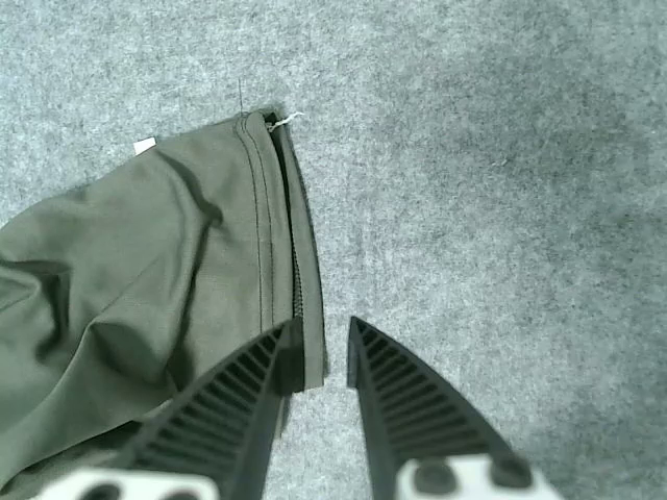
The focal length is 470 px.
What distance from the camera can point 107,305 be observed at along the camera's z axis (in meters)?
0.268

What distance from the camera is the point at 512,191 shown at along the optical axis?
246 millimetres

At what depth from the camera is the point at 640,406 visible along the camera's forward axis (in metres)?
0.244

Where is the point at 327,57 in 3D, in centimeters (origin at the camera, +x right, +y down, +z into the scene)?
(-0.2, -10.5, 25.6)

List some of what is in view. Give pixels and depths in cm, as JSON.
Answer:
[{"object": "olive shirt", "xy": [137, 282], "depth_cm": 26.5}]

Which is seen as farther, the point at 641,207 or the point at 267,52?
the point at 267,52

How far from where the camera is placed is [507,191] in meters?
0.247

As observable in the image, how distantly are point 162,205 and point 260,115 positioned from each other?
0.246ft

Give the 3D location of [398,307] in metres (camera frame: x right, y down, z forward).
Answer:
(0.037, 0.032, 0.260)

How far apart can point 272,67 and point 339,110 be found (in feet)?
0.148

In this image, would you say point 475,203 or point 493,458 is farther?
point 475,203

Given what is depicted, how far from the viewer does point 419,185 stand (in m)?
0.253

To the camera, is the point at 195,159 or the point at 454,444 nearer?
the point at 454,444

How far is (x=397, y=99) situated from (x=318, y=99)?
43 mm

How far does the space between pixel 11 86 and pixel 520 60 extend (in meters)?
0.296

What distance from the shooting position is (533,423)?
253 mm

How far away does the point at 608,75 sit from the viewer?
0.772 ft

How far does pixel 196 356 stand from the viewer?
27.7 cm
